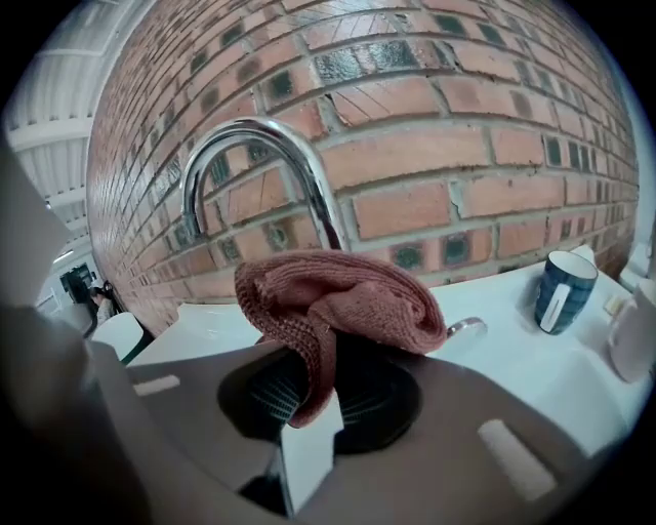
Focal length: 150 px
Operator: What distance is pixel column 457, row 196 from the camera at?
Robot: 13.7 centimetres.
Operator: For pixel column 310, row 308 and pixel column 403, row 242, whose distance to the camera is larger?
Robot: Pixel column 403, row 242.
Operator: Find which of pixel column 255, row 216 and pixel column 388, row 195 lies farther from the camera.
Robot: Pixel column 255, row 216.
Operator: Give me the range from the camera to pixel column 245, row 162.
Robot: 17.0 centimetres.
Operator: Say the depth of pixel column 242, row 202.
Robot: 19.4 centimetres.
